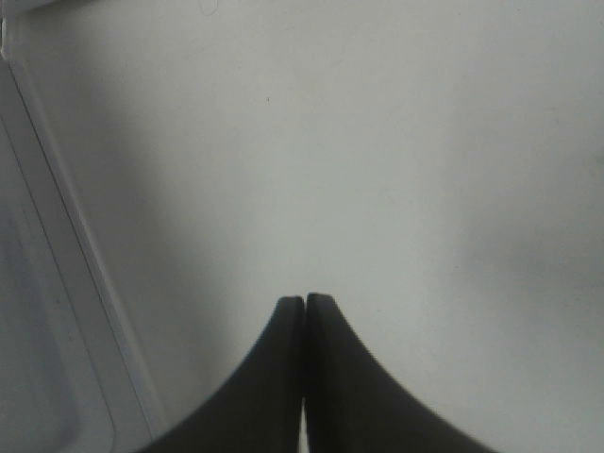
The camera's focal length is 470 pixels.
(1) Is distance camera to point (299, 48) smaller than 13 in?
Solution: Yes.
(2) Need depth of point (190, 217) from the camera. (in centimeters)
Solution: Somewhere near 28.5 cm.
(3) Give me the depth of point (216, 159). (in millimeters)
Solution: Looks like 275 mm.
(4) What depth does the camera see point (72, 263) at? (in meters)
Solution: Looks like 0.329 m.
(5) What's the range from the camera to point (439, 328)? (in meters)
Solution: Close to 0.217 m.
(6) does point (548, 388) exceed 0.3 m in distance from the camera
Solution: No.
